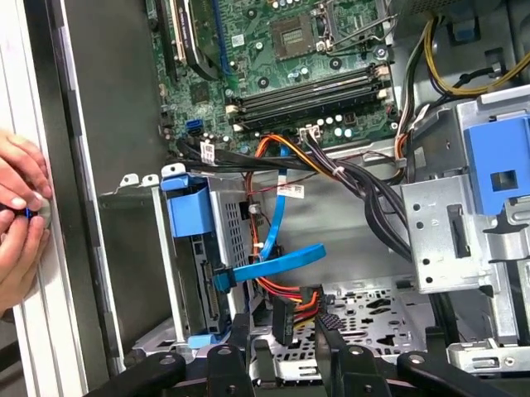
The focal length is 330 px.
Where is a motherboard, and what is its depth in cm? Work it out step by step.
Pixel: (249, 69)
Edge pixels: (158, 77), (390, 77)
Apparent size = 390 - 158 = 232 px
Actual size: about 24.9 cm
Distance from the camera = focal length * actual size / apparent size = 330 * 24.9 / 232 = 35.4 cm
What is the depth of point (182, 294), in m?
0.224
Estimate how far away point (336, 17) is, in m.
0.324
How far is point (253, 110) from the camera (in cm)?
33.9
